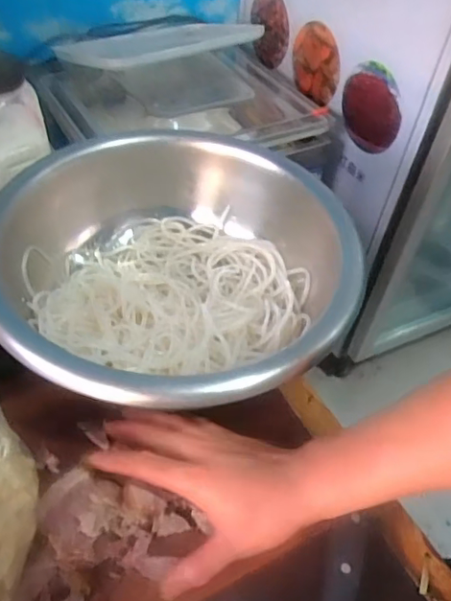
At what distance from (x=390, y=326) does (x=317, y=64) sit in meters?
0.690

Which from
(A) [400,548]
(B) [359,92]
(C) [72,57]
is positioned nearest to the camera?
(A) [400,548]

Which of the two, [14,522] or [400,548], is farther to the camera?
[400,548]

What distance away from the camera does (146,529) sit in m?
0.448

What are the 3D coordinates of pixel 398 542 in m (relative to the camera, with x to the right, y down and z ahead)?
(0.143, 0.200, 0.465)

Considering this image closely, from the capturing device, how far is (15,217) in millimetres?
542

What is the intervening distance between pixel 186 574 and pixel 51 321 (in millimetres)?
246

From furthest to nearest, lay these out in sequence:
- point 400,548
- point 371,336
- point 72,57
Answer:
point 371,336
point 72,57
point 400,548

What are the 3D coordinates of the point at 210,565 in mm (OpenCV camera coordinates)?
(-11, 200, 422)

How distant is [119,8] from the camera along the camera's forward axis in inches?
50.09

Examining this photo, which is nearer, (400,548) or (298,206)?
(400,548)

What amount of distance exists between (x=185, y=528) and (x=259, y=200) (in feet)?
1.228

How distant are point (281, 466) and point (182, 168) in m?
0.355

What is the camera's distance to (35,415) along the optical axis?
0.521 meters

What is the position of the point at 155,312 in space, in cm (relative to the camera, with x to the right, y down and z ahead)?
(-6.7, 1.2, 53.9)

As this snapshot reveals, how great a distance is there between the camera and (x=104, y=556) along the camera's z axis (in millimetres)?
432

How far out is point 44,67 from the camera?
1128mm

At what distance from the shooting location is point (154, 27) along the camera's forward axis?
1.344 metres

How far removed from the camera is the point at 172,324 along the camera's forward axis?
530mm

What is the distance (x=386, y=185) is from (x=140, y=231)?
0.670m

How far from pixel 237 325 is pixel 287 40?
0.999m

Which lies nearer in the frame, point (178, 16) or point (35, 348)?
point (35, 348)

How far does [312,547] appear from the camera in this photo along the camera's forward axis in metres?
0.454
